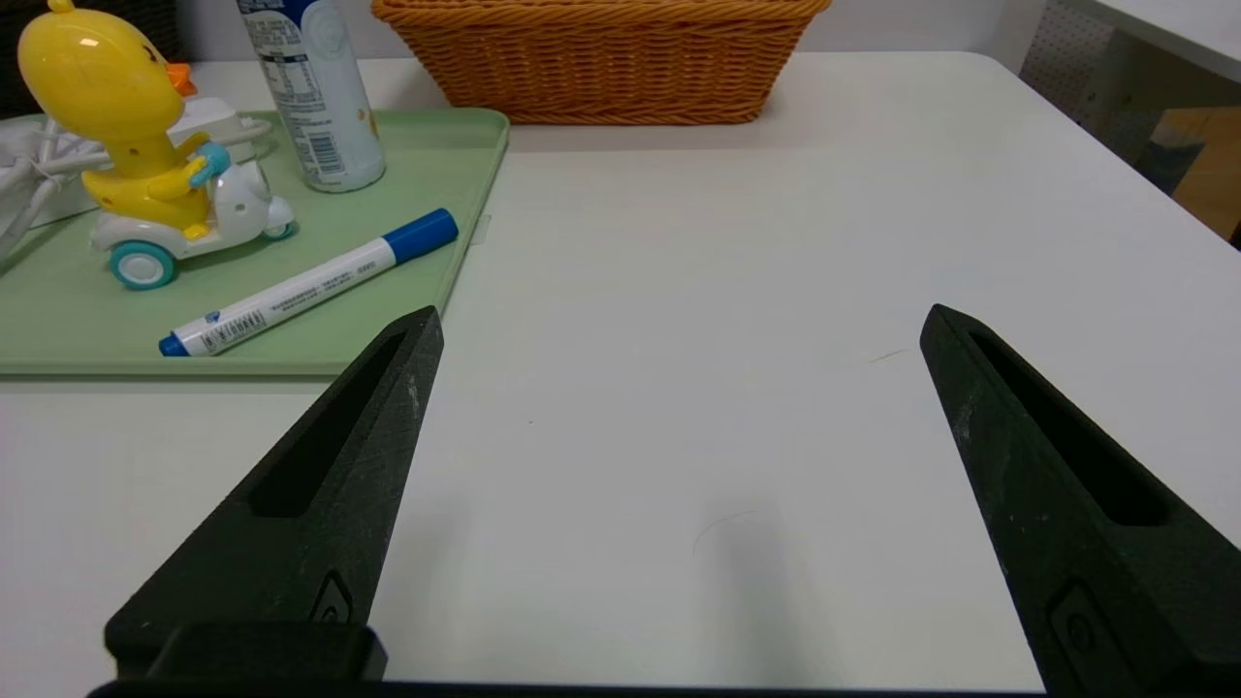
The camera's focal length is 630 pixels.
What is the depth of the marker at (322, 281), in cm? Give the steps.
True span ~ 14.3 cm
Edges: (165, 356), (453, 219)
Apparent span = sqrt((453 - 165)**2 + (356 - 219)**2) = 319 px
Depth = focal length * true span / apparent span = 630 * 14.3 / 319 = 28.2 cm
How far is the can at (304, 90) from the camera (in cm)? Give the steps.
True span ~ 4.8 cm
Edges: (275, 102), (358, 71)
Apparent span = sqrt((358 - 275)**2 + (102 - 71)**2) = 89 px
Depth = focal length * true span / apparent span = 630 * 4.8 / 89 = 34.0 cm
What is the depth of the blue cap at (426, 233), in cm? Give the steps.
True span ~ 3.5 cm
Edges: (393, 251), (453, 220)
Apparent span = sqrt((453 - 393)**2 + (251 - 220)**2) = 68 px
Depth = focal length * true span / apparent span = 630 * 3.5 / 68 = 32.4 cm
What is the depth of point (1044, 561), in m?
0.080
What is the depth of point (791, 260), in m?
0.323
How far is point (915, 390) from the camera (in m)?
0.253
